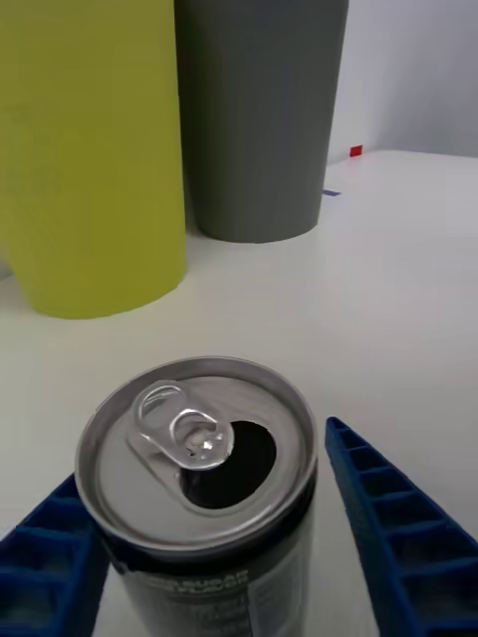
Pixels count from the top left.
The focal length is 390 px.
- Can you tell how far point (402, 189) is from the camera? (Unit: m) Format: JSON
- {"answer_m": 0.57}
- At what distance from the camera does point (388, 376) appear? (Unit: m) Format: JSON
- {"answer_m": 0.24}
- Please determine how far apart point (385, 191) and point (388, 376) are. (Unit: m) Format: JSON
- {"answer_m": 0.41}
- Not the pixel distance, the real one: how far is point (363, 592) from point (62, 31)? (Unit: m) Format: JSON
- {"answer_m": 0.31}
